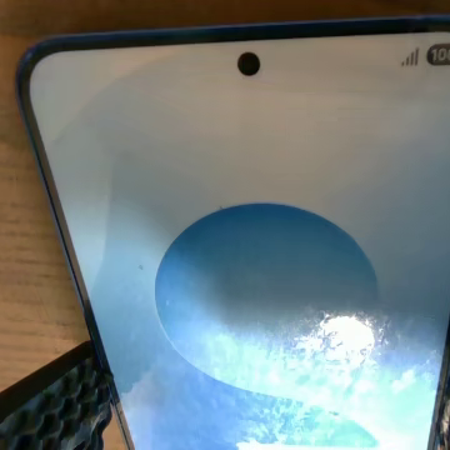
Input: Hey, is the phone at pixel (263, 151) within 10 centimetres of your fingertips right now? (yes/no)
Output: Yes.
